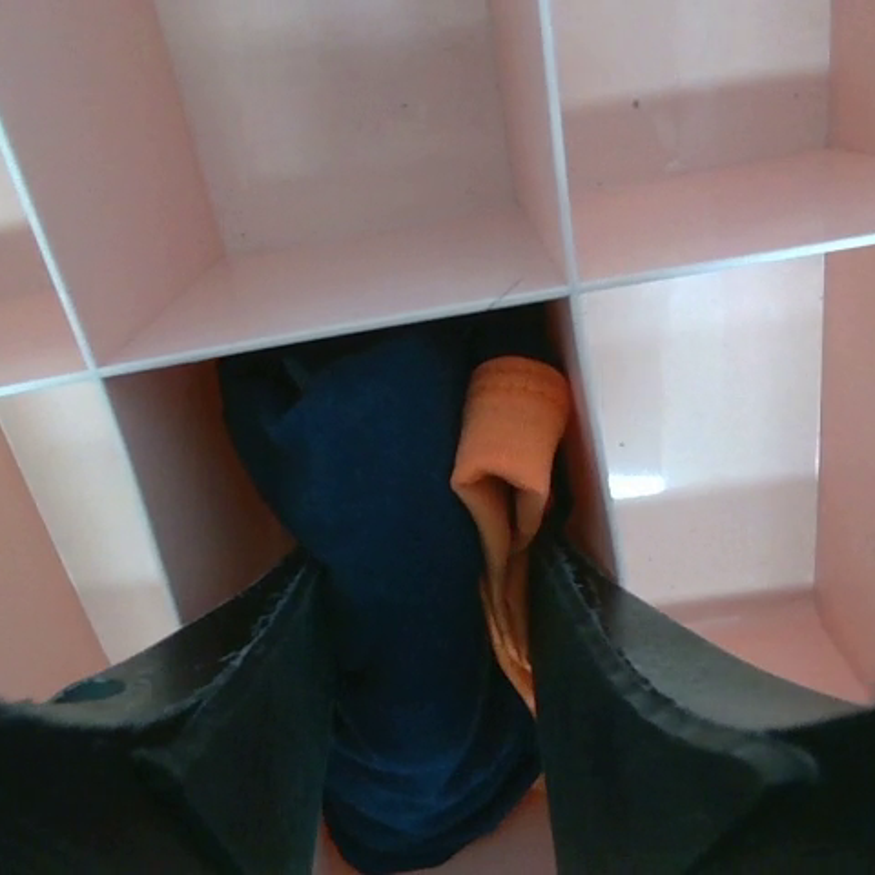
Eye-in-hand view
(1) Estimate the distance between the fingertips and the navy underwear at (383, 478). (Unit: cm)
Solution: around 4.4 centimetres
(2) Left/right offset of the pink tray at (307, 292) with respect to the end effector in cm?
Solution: 1.8 centimetres to the left
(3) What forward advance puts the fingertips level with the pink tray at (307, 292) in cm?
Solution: around 0.9 centimetres
